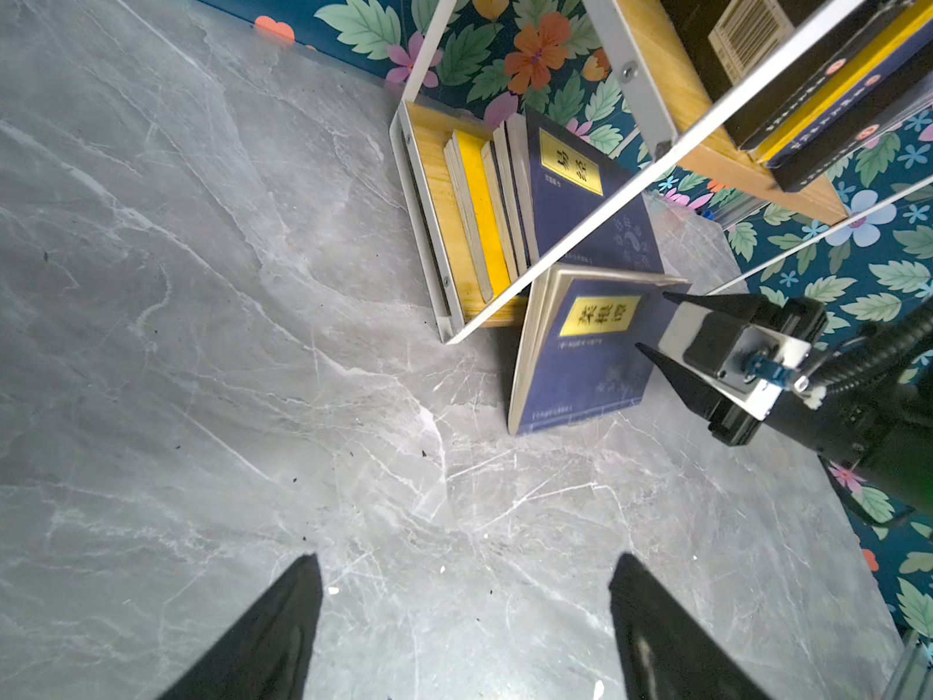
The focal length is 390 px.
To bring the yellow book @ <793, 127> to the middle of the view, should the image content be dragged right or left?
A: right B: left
B
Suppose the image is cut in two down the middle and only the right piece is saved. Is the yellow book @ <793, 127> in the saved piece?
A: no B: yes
B
